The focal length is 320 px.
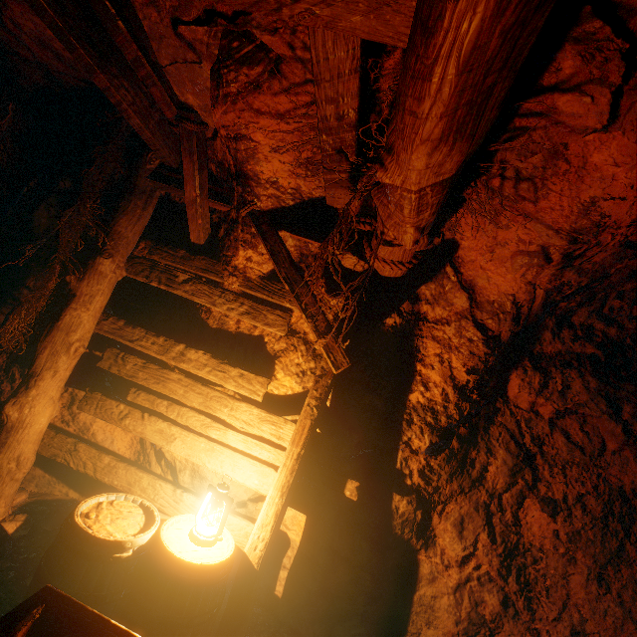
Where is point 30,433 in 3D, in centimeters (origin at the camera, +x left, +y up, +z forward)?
(283, -113, 313)

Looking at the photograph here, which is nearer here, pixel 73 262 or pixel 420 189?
pixel 420 189

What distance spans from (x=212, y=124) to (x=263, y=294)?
1.62 metres

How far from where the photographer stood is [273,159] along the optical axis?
2.76 m

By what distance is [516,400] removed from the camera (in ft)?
10.8

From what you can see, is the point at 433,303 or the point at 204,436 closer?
the point at 433,303

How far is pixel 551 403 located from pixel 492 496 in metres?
1.13

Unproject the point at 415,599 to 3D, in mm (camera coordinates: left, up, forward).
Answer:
(-1028, -2978, 3373)

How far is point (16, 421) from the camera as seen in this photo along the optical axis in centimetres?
304

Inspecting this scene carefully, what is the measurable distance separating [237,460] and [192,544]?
0.80 meters

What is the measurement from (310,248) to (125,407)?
256 cm

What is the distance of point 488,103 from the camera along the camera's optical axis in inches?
44.1

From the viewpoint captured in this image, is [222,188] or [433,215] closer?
[433,215]

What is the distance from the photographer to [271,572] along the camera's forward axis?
3559 mm

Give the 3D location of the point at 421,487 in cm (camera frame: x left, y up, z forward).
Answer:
(-104, -170, 322)

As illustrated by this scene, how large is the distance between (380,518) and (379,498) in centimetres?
20

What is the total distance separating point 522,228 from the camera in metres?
2.50

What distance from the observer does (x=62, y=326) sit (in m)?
3.16

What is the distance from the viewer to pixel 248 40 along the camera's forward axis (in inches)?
79.5

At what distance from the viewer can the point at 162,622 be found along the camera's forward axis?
211 cm

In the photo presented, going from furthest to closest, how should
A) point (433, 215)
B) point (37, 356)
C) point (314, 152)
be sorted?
point (37, 356), point (314, 152), point (433, 215)

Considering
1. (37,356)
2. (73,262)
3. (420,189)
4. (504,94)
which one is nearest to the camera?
(504,94)

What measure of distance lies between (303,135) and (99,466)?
146 inches
